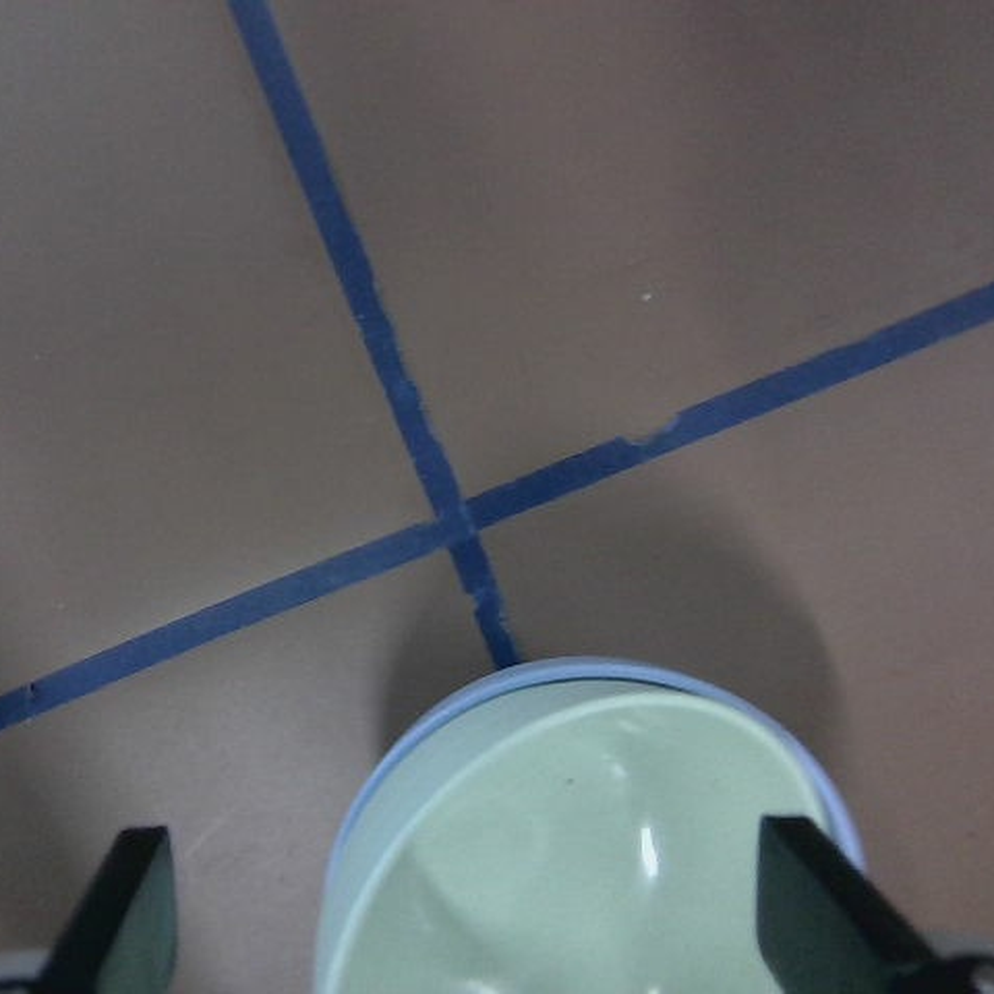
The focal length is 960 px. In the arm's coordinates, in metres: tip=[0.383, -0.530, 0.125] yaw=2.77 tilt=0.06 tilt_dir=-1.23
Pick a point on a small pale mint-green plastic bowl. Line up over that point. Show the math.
Small pale mint-green plastic bowl: at (551, 837)
Where the gripper would land: (445, 662)
Error right in the picture: about 0.028 m
Error up in the picture: about -0.048 m
Picture right, in the arm's axes = (cos(yaw), sin(yaw)) = (cos(2.77), sin(2.77)) = (-0.932, 0.363)
Picture up, in the arm's axes = (-sin(yaw), cos(yaw)) = (-0.363, -0.932)
Move = error right * picture right + error up * picture up = 0.028 * (-0.932, 0.363) + (-0.048) * (-0.363, -0.932) = (-0.009, 0.055) m
Target = tip + move = (0.383, -0.530) + (-0.009, 0.055) = (0.374, -0.475) m
Length of the move = sqrt((-0.009)^2 + 0.055^2) = 0.056 m
Lined up already (within 0.02 m)? 0.056 >= 0.02, so no
